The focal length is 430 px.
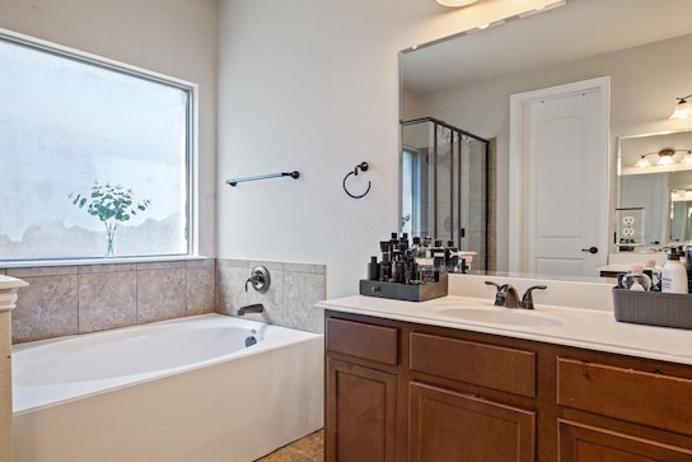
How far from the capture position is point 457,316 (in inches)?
68.7

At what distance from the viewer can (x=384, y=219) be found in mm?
2289

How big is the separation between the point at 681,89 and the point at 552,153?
46cm

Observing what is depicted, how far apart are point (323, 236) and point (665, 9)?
1.82 m

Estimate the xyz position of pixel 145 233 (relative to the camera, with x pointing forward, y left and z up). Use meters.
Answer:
(2.88, 1.37, -0.02)

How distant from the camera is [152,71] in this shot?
2815 millimetres

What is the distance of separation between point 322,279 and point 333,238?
0.84 ft

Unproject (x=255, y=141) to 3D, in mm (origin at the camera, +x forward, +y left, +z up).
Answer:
(2925, 630, 616)

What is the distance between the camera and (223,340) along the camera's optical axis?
9.23ft

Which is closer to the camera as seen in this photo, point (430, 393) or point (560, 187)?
point (430, 393)

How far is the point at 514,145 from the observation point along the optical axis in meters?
1.91

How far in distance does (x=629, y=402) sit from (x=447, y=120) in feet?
4.59

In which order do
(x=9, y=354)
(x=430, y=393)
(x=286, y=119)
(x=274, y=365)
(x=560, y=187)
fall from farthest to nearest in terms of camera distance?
(x=286, y=119) > (x=274, y=365) > (x=560, y=187) > (x=430, y=393) > (x=9, y=354)

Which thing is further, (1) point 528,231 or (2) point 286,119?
(2) point 286,119

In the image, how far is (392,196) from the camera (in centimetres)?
225

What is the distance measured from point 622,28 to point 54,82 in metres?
2.88

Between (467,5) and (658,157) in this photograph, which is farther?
(467,5)

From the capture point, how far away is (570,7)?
173 cm

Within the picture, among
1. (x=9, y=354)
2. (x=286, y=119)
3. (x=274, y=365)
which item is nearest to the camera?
(x=9, y=354)

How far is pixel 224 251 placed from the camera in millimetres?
3154

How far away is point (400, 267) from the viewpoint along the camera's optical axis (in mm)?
1981

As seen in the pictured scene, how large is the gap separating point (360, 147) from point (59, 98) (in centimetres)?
181

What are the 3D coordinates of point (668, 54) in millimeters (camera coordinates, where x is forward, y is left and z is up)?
(1556, -1149, 633)
